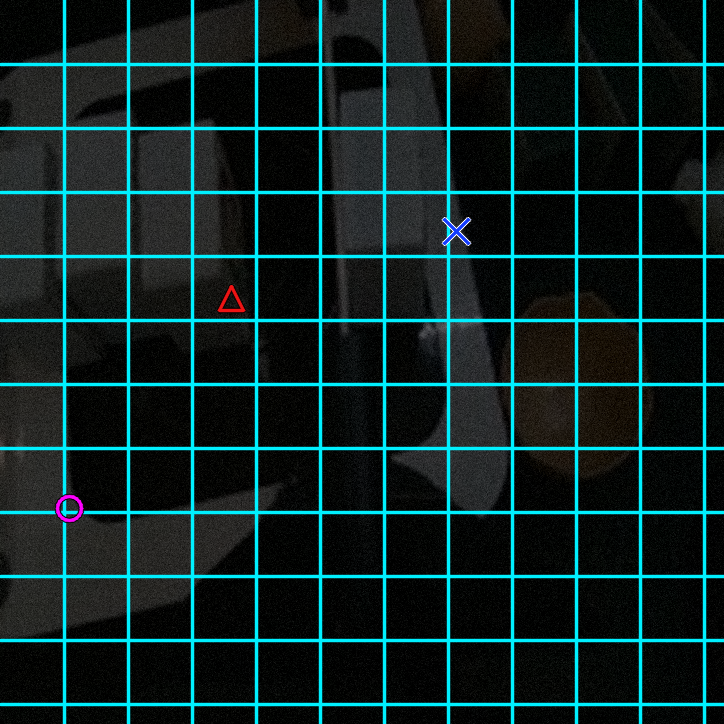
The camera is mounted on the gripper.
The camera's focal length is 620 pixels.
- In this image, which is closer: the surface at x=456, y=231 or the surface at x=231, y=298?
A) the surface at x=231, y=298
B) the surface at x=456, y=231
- A
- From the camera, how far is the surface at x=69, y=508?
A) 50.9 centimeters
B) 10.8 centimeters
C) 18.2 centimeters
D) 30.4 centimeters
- C
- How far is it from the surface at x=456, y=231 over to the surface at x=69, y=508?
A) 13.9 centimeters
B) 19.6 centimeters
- A
